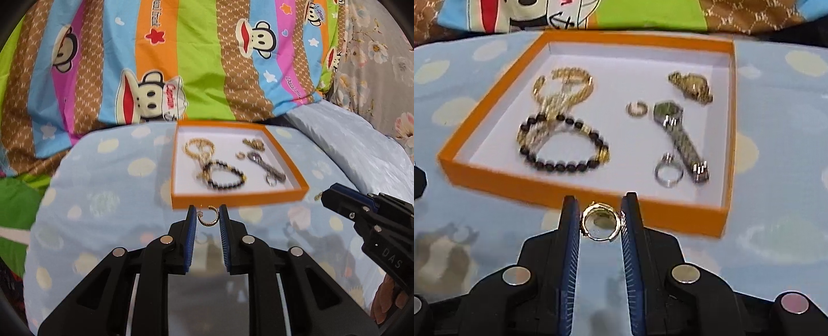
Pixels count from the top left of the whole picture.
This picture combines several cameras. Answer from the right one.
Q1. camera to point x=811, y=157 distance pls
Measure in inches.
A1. 10.0 in.

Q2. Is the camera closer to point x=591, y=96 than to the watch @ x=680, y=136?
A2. no

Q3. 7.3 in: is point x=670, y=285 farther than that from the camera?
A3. no

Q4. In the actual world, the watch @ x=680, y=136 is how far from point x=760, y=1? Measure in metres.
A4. Roughly 0.268 m in a straight line.

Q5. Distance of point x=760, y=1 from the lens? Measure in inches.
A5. Approximately 15.9 in.

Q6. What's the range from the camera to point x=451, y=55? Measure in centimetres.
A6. 41.9 cm or so.

